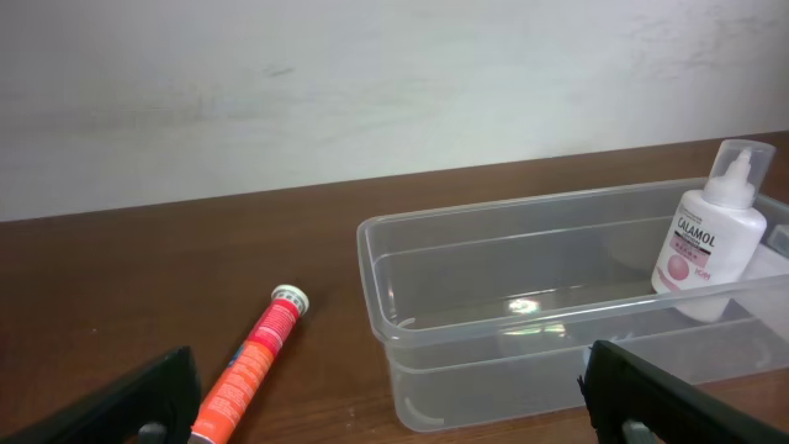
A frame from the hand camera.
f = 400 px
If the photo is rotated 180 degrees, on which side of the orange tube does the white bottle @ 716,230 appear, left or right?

left

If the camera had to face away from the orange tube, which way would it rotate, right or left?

right

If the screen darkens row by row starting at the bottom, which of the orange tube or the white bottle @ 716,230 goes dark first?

the orange tube

